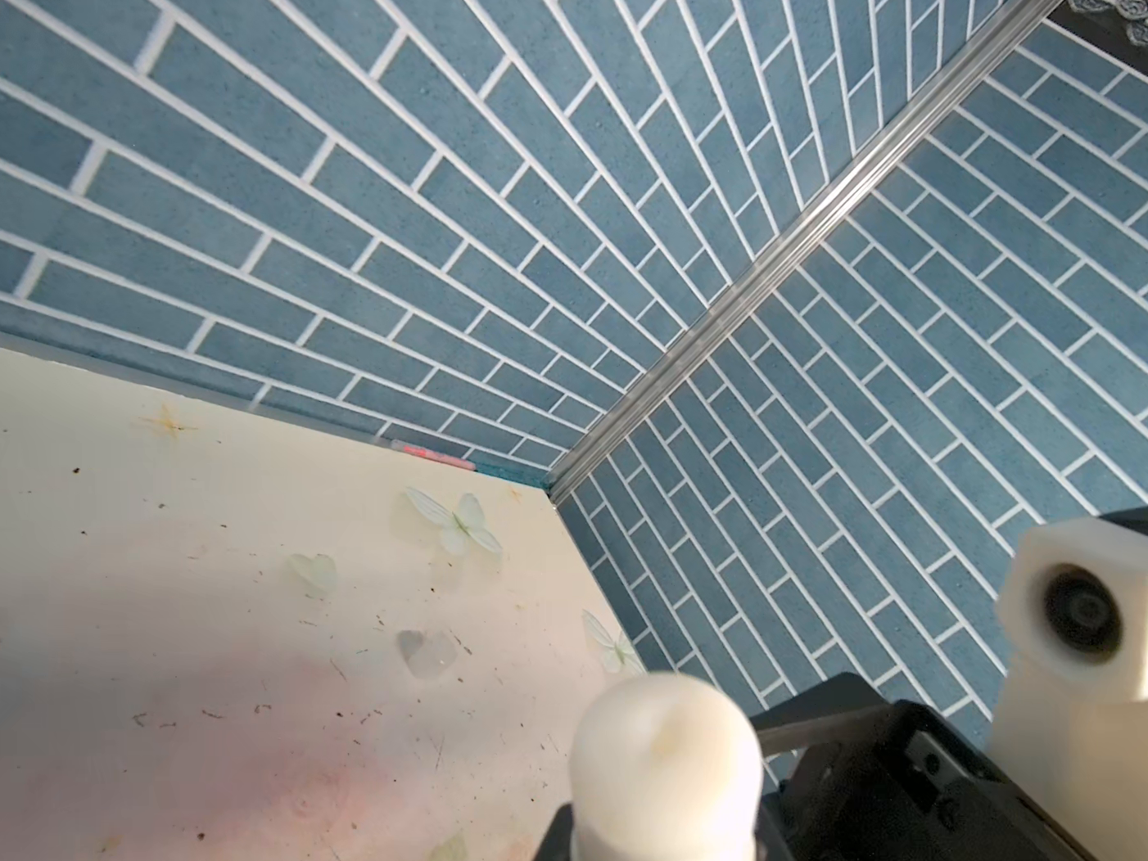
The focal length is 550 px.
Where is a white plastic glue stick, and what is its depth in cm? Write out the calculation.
Pixel: (663, 759)
Edge pixels: (573, 812), (756, 812)
Apparent size = 756 - 573 = 183 px
Actual size ~ 2.2 cm
Depth = focal length * actual size / apparent size = 550 * 2.2 / 183 = 6.6 cm
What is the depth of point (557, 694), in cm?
53.7
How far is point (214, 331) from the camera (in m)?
0.43
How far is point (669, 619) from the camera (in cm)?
76.8
